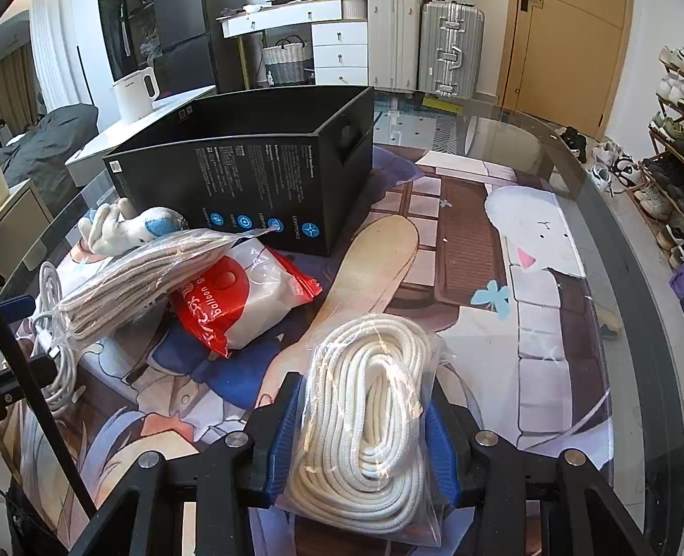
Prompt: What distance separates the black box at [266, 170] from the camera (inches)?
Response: about 5.7 inches

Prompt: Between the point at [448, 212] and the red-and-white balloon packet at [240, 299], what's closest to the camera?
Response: the red-and-white balloon packet at [240, 299]

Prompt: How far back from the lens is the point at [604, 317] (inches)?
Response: about 5.5 inches

